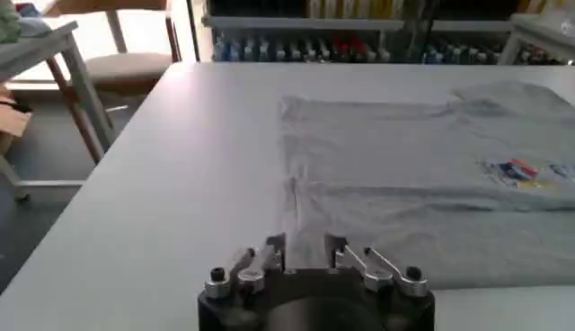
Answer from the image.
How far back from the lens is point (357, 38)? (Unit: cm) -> It's roughly 147.5 centimetres from the lens.
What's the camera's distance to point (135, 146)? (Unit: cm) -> 40.4 centimetres, roughly.
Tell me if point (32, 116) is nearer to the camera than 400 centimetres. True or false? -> true
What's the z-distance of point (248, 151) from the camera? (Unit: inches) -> It's 15.9 inches away.
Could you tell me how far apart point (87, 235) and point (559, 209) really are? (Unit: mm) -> About 503 millimetres apart.
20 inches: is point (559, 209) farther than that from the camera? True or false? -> false
